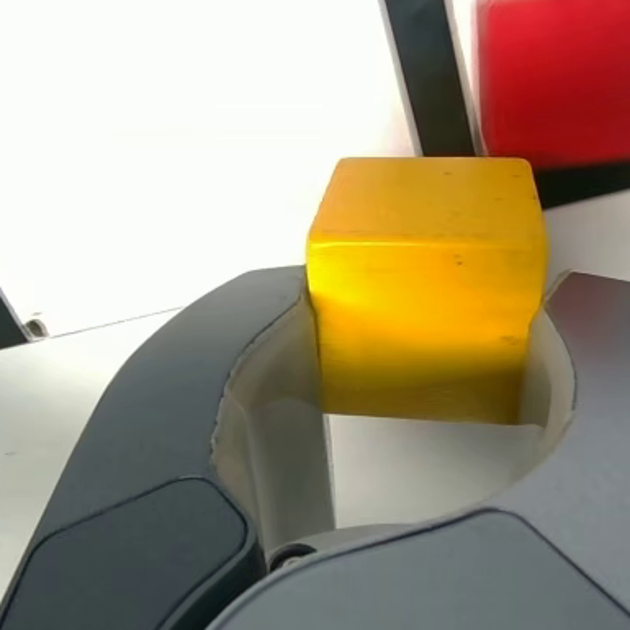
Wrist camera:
How far from the camera would you say the yellow cube is, in millimetres? -> 105 millimeters
Hey, how wide's the yellow cube, in millimetres? -> 39 millimeters
